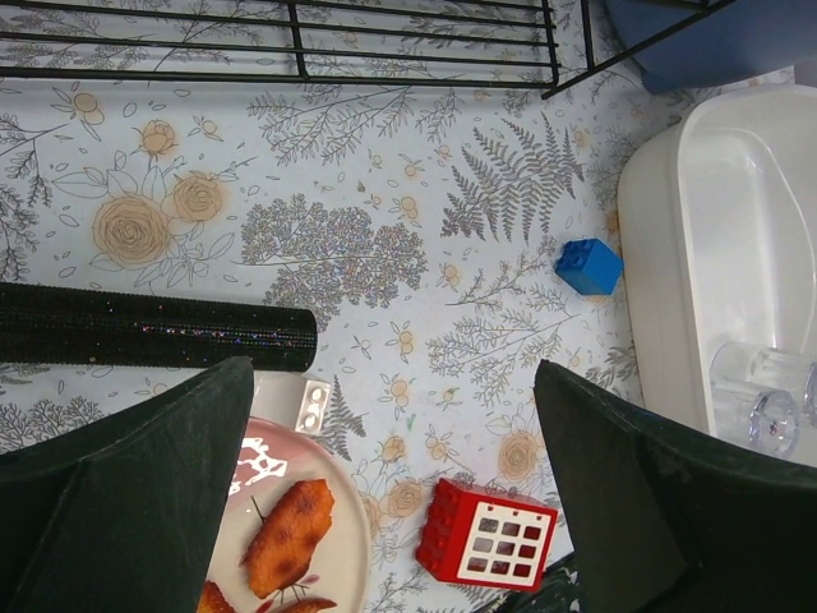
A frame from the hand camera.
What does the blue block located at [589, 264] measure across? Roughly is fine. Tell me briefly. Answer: 48 millimeters, roughly.
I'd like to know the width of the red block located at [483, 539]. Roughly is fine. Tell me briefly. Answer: My estimate is 66 millimeters.
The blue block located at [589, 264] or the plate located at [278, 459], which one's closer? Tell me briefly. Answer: Closer: the plate
